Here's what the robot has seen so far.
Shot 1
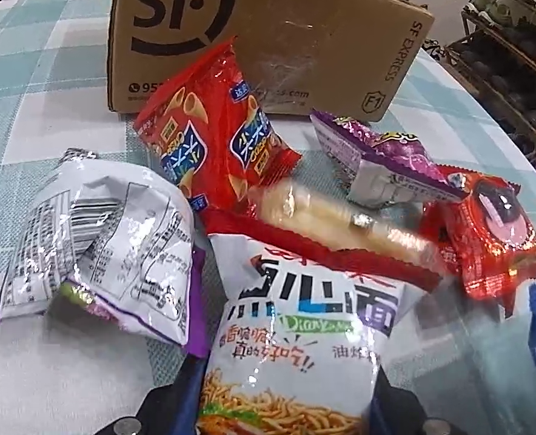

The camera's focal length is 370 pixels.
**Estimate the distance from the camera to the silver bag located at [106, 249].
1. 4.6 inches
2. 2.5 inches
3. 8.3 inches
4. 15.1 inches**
1

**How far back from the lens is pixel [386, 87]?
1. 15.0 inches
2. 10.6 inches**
2

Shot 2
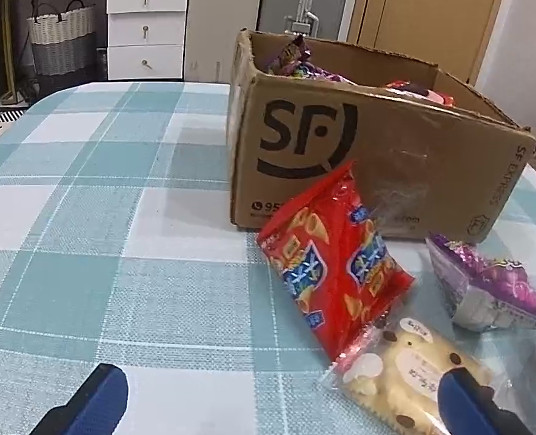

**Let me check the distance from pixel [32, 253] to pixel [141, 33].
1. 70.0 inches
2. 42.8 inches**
1

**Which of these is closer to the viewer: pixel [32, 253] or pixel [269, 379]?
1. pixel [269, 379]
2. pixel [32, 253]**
1

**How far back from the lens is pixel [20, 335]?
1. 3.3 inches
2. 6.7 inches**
2

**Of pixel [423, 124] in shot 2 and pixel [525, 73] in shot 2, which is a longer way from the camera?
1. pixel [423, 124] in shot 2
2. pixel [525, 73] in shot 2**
2

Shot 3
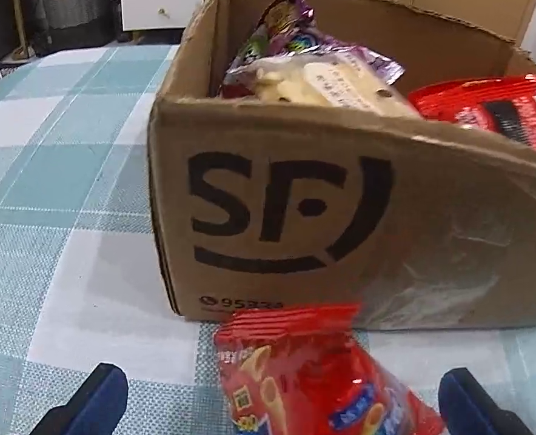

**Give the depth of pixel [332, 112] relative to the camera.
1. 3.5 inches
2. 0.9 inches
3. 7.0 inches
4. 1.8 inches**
1

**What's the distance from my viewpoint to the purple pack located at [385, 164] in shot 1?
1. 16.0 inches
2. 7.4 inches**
2

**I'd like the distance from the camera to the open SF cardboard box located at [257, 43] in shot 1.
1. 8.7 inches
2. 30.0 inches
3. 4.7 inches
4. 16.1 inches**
1

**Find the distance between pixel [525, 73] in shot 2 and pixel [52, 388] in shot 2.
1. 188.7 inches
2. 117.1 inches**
2

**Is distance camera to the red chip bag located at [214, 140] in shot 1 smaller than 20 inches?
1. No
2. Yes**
2

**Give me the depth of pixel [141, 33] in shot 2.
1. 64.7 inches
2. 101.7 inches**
1

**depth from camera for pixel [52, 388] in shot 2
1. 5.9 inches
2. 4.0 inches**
1

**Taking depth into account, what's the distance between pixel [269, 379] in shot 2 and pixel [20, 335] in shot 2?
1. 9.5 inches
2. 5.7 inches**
2

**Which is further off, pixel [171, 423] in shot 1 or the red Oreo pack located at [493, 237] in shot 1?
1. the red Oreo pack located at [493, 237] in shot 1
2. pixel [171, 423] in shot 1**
1

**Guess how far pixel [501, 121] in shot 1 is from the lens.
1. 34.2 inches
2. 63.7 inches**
2

